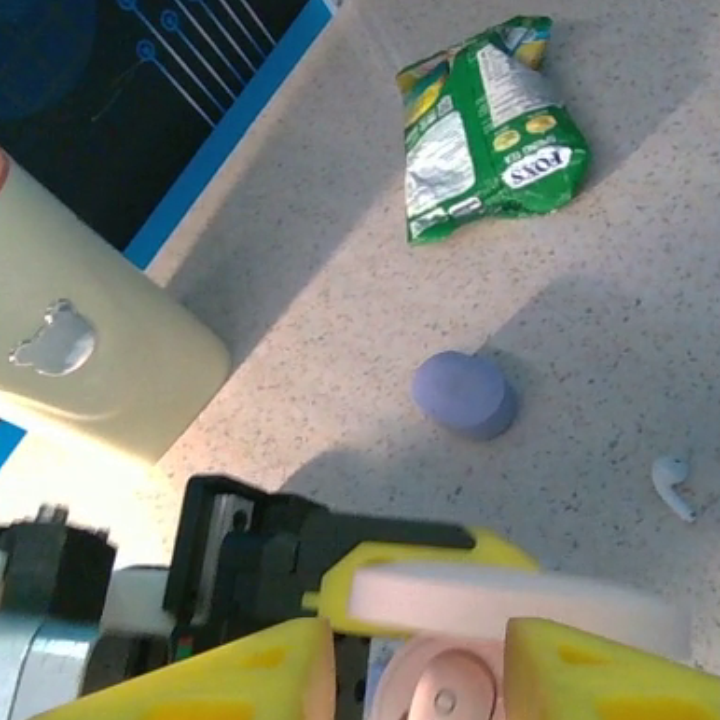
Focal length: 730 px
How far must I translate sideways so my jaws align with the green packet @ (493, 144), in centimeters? I'd say 5.2 cm to the right.
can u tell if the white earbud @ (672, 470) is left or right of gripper Right for the white earbud @ (672, 470).
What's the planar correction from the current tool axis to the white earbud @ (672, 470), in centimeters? Go 12.0 cm to the right and 11.3 cm down.
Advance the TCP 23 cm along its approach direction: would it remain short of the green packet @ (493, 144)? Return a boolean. True
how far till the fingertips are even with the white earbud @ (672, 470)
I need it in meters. Roughly 0.218 m.
